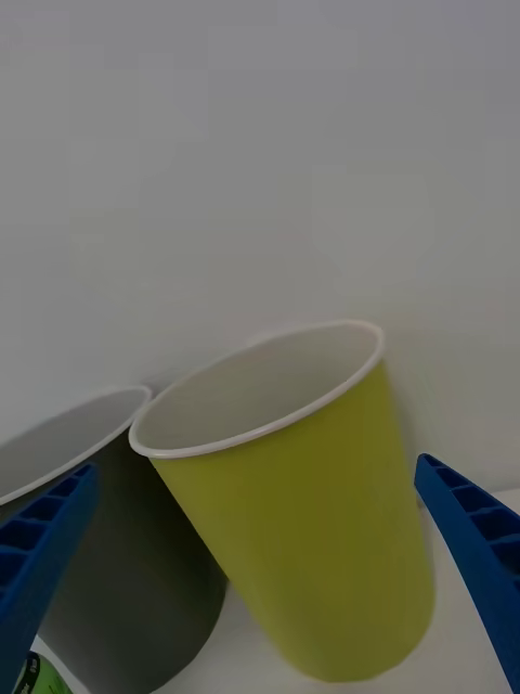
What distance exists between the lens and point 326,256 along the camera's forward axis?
0.388 meters

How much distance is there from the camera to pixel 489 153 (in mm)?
341

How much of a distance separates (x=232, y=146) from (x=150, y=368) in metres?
0.237

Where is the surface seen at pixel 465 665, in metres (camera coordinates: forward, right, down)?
(0.297, 0.146, 0.224)

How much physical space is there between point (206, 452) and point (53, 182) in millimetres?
339

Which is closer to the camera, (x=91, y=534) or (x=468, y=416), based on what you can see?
(x=91, y=534)

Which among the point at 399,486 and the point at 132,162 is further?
the point at 132,162

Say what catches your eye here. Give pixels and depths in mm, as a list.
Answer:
- gray bin (120,564): 339 mm
- light green bin (297,500): 260 mm

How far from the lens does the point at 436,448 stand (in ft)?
1.421

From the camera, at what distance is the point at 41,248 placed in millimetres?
443

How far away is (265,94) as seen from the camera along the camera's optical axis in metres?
0.360

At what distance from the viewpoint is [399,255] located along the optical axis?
37.6cm

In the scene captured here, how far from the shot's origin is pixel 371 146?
1.167ft

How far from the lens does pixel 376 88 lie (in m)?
0.342

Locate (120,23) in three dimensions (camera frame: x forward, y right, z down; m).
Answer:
(0.371, -0.121, -0.286)

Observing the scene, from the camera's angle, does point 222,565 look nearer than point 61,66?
Yes

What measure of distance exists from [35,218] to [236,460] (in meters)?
0.351

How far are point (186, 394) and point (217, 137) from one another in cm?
23.3
